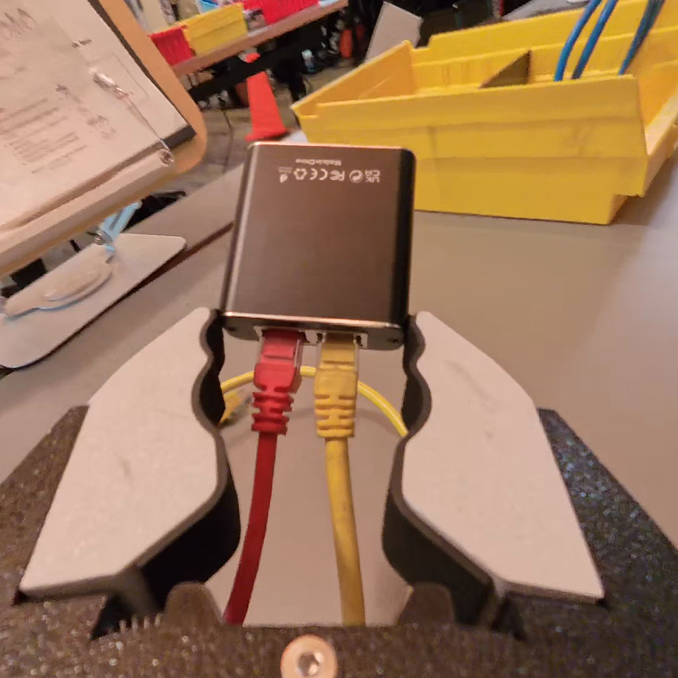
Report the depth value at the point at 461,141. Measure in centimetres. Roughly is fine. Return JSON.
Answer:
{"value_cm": 37}
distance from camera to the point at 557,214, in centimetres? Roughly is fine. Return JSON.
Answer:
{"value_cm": 36}
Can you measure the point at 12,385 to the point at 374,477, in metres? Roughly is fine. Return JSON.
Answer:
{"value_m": 0.33}
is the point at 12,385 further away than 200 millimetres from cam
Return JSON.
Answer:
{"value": true}
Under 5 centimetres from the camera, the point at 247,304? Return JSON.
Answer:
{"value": false}
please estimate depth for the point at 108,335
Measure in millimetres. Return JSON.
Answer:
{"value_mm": 399}
